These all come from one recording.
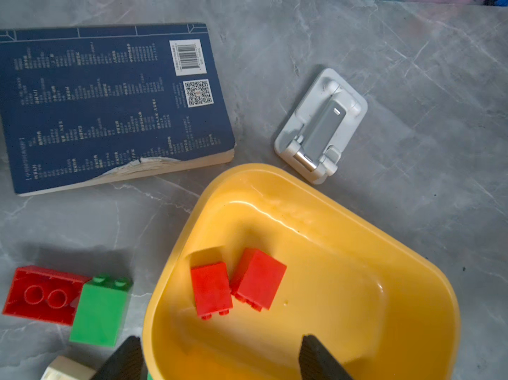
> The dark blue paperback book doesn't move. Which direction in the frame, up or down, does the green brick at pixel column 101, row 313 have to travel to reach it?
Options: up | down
up
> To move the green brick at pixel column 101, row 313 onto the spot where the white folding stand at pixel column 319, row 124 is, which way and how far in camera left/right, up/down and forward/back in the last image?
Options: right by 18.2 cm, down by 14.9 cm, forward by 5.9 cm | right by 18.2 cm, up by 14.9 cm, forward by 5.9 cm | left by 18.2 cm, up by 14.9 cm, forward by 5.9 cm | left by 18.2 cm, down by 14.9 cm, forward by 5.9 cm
right by 18.2 cm, up by 14.9 cm, forward by 5.9 cm
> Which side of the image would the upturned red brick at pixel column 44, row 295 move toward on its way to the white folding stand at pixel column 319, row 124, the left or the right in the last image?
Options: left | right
right
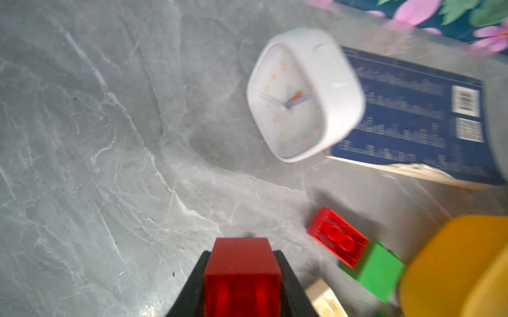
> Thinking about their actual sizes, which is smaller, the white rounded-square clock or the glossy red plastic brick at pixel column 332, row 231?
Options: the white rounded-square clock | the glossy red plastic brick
the glossy red plastic brick
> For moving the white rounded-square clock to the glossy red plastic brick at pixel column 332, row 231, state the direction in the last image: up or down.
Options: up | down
down
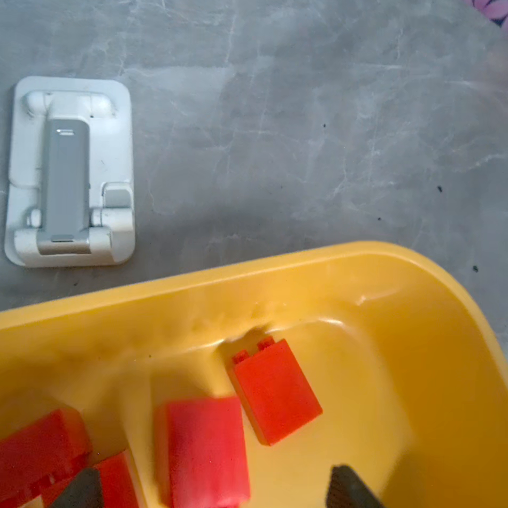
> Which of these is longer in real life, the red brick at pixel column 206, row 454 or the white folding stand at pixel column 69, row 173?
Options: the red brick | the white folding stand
the white folding stand
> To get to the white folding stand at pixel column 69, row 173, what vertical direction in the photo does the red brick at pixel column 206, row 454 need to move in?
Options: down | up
up
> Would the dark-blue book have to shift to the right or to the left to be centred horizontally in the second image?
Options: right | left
left
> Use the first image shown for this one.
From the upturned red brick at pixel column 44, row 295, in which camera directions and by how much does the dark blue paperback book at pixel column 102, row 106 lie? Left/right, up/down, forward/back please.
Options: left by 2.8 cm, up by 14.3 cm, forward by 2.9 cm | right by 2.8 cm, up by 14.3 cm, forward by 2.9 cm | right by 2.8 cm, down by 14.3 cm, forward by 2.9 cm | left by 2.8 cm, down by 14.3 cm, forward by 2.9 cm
right by 2.8 cm, up by 14.3 cm, forward by 2.9 cm
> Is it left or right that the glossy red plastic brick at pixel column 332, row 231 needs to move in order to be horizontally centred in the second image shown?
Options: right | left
left
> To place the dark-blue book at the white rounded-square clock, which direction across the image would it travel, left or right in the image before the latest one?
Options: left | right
left
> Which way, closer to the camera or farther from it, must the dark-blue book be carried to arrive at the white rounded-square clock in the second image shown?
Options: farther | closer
closer
